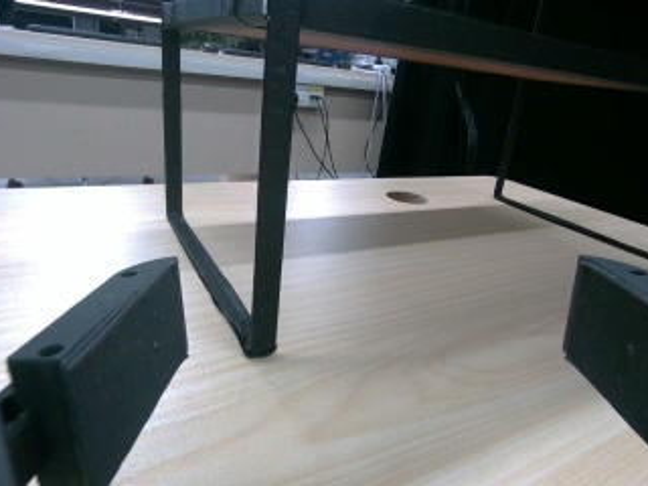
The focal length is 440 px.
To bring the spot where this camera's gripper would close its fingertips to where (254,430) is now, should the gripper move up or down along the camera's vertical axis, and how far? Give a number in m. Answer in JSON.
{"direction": "down", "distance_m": 0.054}

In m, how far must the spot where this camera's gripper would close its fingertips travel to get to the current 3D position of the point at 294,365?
0.080

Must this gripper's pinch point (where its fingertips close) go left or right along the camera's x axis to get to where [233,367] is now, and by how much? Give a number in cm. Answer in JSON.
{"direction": "left", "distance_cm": 4.9}

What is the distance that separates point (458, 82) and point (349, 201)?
118.1 cm

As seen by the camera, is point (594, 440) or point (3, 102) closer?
point (594, 440)

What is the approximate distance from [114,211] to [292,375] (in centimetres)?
22.6

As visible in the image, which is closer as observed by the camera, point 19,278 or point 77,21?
point 19,278

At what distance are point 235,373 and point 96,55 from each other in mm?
1310

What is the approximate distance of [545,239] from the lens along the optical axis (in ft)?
1.165

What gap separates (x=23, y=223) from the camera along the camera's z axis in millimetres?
294

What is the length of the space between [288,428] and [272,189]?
8.2 centimetres

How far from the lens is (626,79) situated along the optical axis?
0.261m

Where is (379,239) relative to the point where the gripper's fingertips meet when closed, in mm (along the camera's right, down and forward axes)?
(26, -10, 201)

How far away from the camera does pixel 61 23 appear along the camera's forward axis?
1505 millimetres

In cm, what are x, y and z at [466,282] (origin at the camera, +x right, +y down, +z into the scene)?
(8.7, 2.4, 26.3)

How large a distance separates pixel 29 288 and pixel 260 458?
0.510 feet

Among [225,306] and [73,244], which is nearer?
[225,306]

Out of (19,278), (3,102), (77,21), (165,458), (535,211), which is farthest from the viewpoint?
(77,21)

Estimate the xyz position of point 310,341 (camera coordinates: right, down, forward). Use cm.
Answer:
(-0.6, 4.3, 19.4)

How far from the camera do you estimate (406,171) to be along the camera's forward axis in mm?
1596

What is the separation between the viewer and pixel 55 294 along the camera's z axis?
215 mm

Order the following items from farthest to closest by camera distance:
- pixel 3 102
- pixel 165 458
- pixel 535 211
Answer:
pixel 3 102
pixel 535 211
pixel 165 458

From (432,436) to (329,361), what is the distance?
51 mm

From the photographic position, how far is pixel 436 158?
146.0 cm

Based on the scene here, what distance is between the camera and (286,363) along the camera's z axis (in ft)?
0.583

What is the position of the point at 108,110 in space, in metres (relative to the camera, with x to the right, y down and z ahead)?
(-0.610, -0.376, 1.265)

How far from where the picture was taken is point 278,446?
0.457 ft
